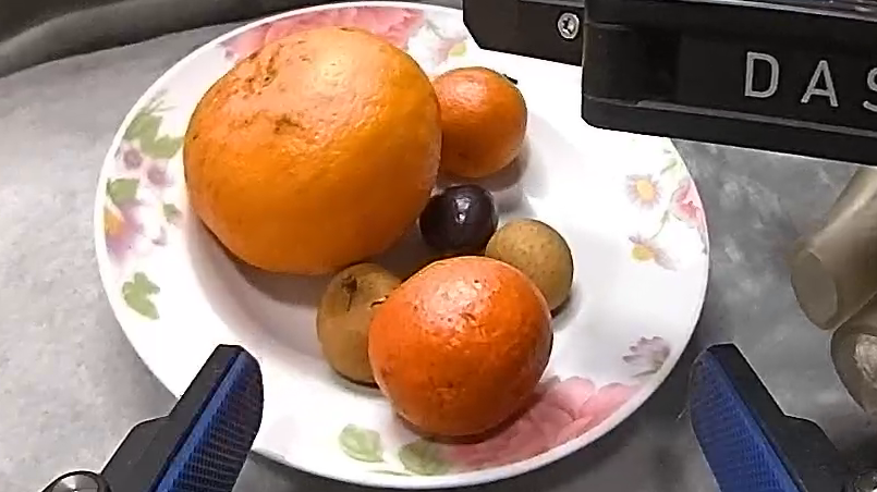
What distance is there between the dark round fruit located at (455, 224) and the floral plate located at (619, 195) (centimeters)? 5.7
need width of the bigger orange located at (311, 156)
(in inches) 2.7
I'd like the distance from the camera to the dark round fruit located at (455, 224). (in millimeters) 195
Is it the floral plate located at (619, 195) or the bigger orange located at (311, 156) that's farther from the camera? floral plate
